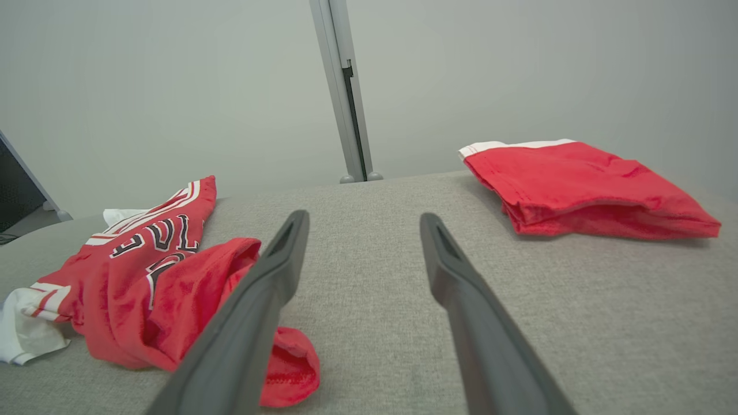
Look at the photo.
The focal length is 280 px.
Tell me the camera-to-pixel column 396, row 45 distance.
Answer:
539 millimeters
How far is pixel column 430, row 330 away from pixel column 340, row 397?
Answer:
67 millimeters
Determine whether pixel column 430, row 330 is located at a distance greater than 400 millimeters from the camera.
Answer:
No
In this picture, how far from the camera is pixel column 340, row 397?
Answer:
156 millimeters
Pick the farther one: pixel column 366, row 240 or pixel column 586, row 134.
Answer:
Pixel column 586, row 134
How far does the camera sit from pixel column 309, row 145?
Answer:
665 millimeters
